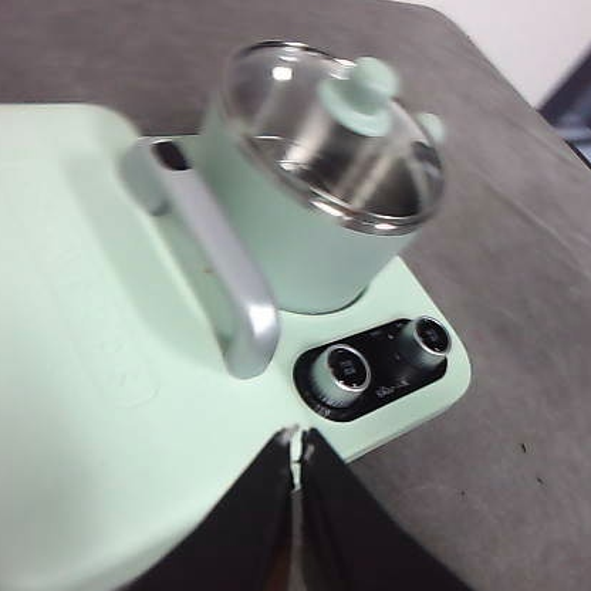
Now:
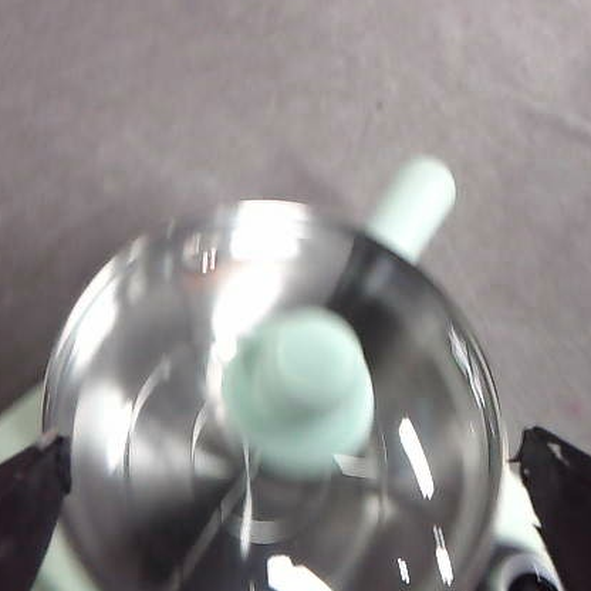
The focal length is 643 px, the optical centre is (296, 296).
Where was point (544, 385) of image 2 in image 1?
[463, 318]
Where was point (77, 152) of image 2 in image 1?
[203, 80]
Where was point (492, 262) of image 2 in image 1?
[446, 245]
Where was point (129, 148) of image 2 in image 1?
hidden
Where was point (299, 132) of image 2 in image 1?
hidden
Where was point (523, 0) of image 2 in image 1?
[502, 137]
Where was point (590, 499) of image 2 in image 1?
on the gripper
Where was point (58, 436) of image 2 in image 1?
on the gripper
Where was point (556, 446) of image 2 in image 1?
on the gripper
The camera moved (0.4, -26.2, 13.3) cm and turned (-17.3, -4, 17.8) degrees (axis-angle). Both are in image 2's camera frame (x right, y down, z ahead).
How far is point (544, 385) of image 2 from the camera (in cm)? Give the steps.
Same point in image 1: (463, 318)
Lens distortion: small
Without the rotation = (463, 318) rotated by (17.3, 4, -17.8) degrees = (488, 57)
Disparity in y = 57 - 385 = -328 px
Pixels from centre = 57 - 296 = -239 px
Depth = (focal length * move down - pixels from centre * move ahead) / disparity = (643 * (-26.2) - (-239) * 13.3) / (-328) = (-16846.6 - (-3178.7)) / (-328) = -13667.9 / (-328) = 41.7 cm
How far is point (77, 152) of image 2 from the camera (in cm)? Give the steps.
Same point in image 1: (203, 80)
Lens distortion: small
Without the rotation = (203, 80) rotated by (17.3, 4, -17.8) degrees = (134, -120)
Disparity in y = -120 - 152 = -272 px
Pixels from centre = -120 - 296 = -416 px
Depth = (focal length * move down - pixels from centre * move ahead) / disparity = (643 * (-26.2) - (-416) * 13.3) / (-272) = (-16846.6 - (-5532.8)) / (-272) = -11313.8 / (-272) = 41.6 cm
